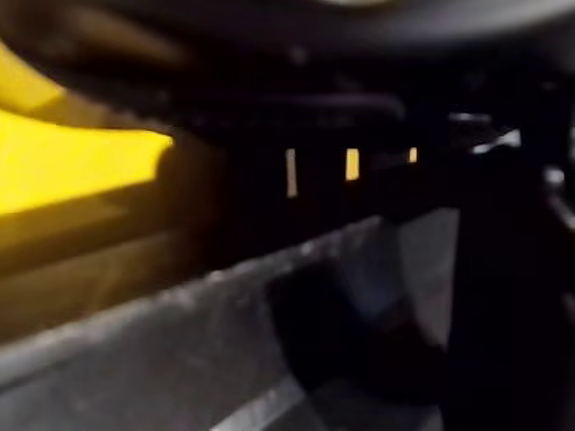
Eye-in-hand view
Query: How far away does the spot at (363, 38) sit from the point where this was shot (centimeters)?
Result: 6.1
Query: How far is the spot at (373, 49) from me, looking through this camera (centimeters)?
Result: 6.4
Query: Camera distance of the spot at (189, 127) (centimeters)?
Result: 7.2
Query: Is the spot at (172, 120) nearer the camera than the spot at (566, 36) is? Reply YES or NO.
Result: NO
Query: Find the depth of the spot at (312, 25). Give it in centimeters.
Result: 4.3
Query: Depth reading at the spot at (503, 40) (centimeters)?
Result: 4.0
